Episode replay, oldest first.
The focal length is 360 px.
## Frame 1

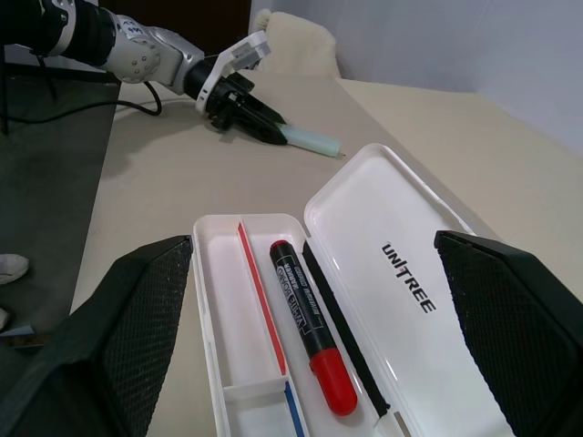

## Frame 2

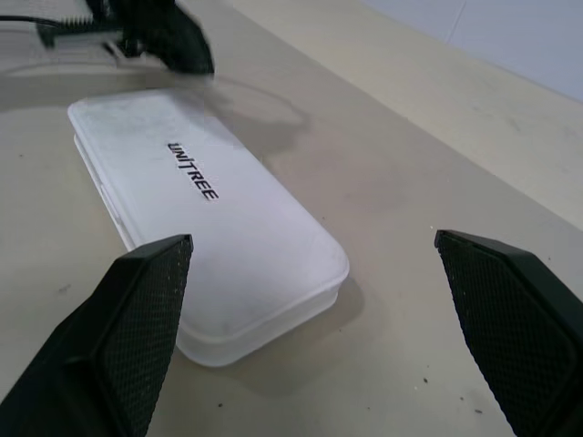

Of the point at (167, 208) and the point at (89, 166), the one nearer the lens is the point at (167, 208).
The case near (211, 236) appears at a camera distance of 0.161 m.
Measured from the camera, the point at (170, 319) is 0.084 m away.
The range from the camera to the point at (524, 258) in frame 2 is 0.073 m.
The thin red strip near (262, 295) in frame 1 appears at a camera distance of 0.249 m.
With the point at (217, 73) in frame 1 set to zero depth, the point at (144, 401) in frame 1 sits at -0.337 m.
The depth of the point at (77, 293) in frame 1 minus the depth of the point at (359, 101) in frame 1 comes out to -0.418 m.
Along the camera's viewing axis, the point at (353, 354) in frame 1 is 0.229 m out.
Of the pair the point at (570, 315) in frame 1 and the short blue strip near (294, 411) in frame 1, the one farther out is the short blue strip near (294, 411) in frame 1.
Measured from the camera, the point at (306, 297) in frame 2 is 0.145 m away.
